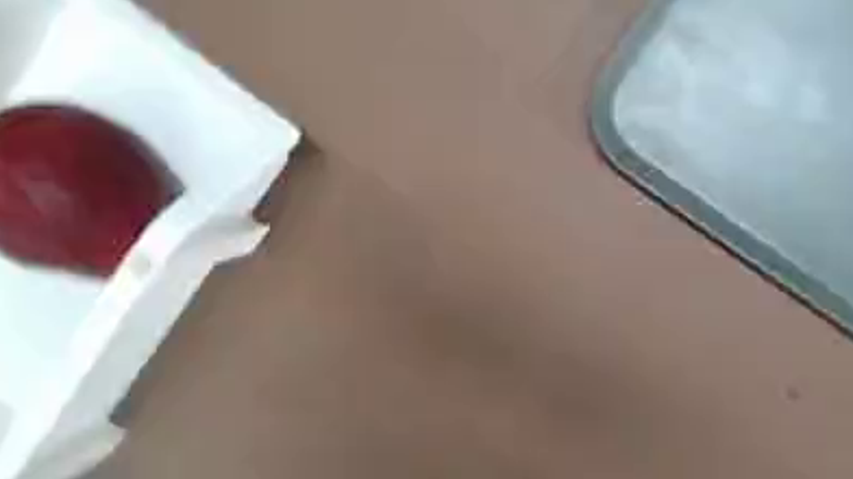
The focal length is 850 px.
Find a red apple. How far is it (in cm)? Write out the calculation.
Position in the image: (62, 188)
Opposite edges: (13, 259), (105, 121)
Apparent span = sqrt((105 - 13)^2 + (259 - 121)^2) = 166 px
Physical span: about 7.1 cm
Distance = focal length * physical span / apparent span = 850 * 7.1 / 166 = 36.4 cm
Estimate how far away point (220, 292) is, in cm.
42.3
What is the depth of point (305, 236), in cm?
41.7
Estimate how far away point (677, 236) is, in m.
0.41
